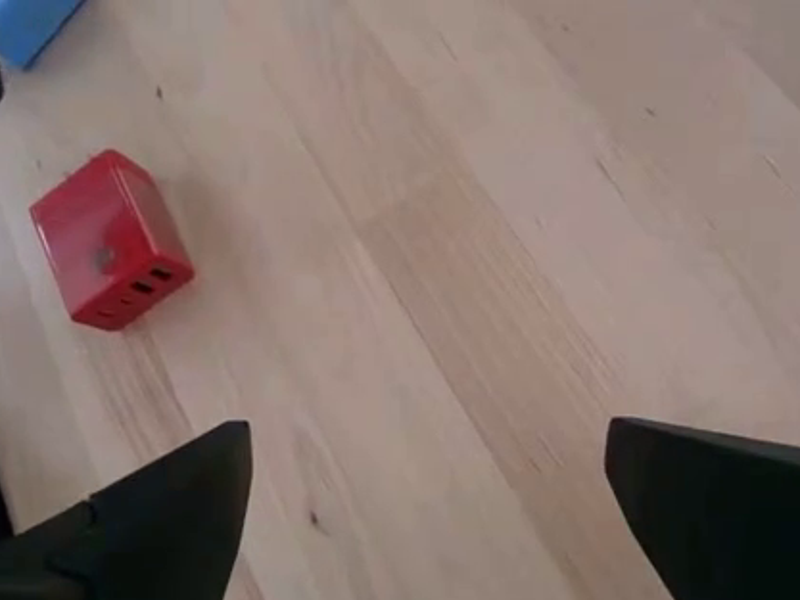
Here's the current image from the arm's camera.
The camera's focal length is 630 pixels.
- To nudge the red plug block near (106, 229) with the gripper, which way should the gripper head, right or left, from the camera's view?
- left
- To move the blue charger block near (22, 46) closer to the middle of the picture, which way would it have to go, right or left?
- right
